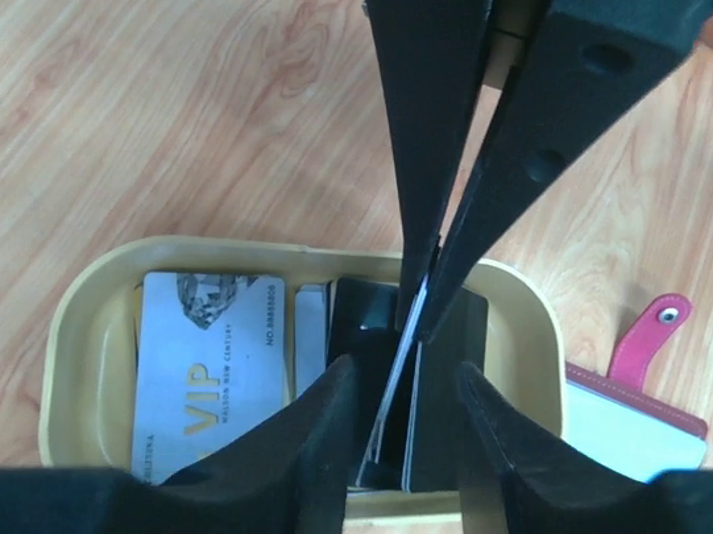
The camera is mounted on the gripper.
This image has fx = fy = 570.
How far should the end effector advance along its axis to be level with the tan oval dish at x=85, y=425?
1.6 cm
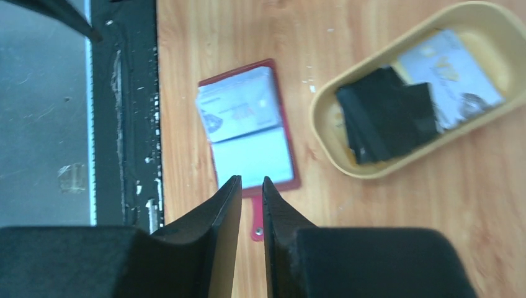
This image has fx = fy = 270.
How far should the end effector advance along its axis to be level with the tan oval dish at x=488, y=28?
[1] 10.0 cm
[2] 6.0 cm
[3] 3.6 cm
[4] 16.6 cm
4
